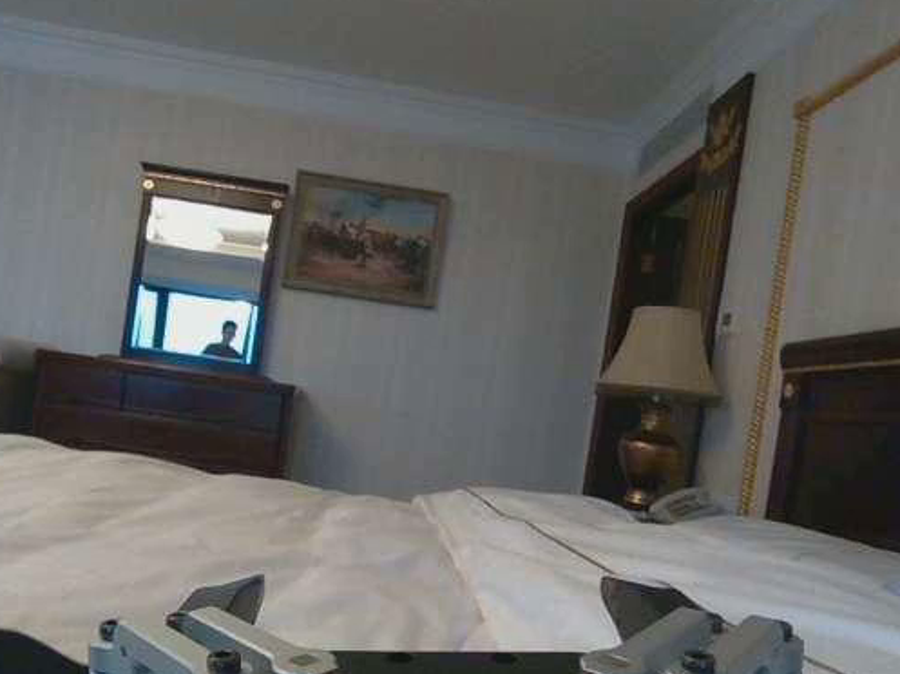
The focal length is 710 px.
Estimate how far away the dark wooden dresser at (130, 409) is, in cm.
311.7
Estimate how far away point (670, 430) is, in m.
2.541
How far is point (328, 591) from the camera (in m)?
0.788
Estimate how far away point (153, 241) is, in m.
3.594
